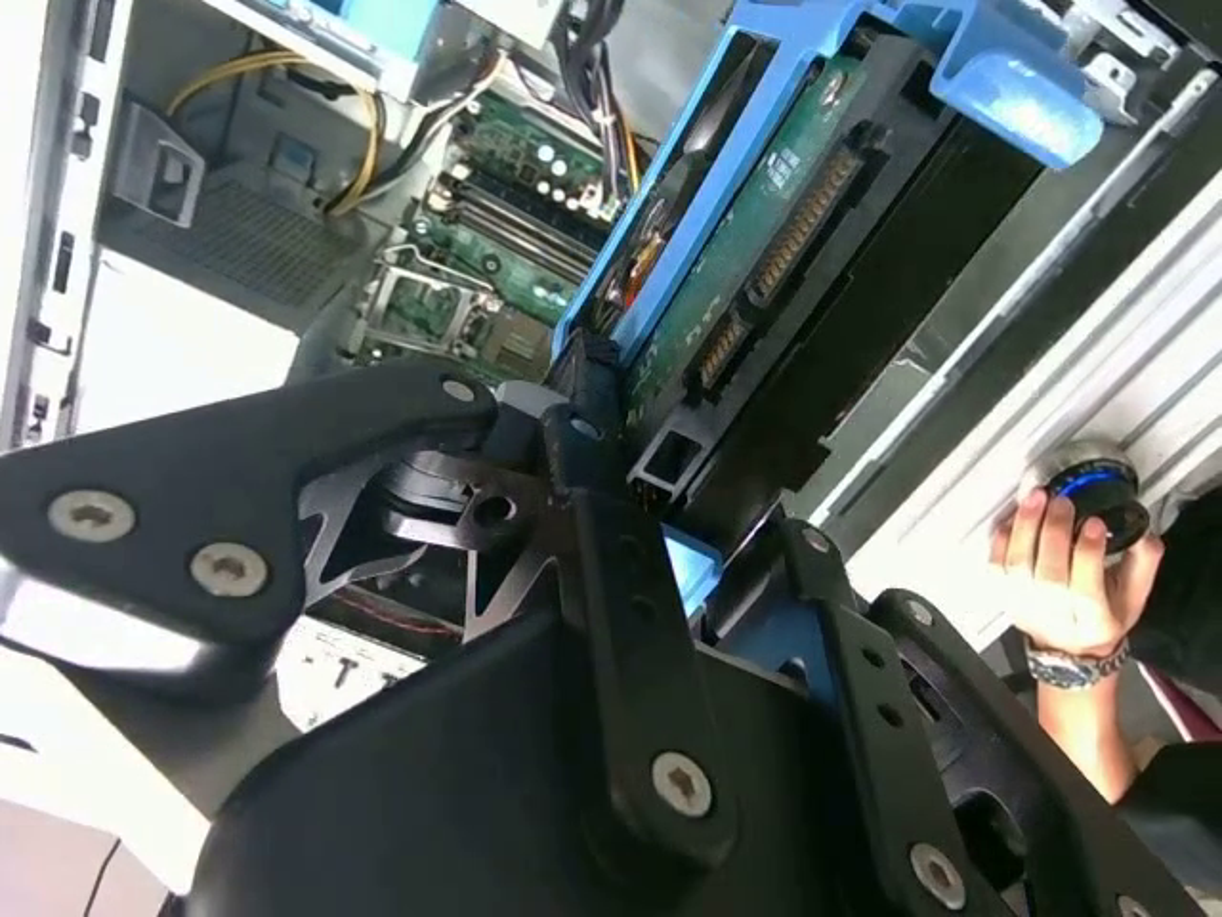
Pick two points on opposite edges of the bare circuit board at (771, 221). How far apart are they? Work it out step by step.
Actual span ≈ 4.9 cm
Edge pixels: (669, 385), (864, 72)
Span in pixels = √((864 − 669)² + (385 − 72)²) = 369 px
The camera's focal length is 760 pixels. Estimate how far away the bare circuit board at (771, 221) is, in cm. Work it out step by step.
Distance = focal length × actual span ÷ span in pixels = 760 × 4.9 ÷ 369 = 10.1 cm
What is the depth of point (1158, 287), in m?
0.450
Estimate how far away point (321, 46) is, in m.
0.243
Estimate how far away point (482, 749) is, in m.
0.066
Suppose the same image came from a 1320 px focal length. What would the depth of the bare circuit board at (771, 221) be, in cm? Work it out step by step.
Distance = focal length × actual span ÷ span in pixels = 1320 × 4.9 ÷ 369 = 17.5 cm
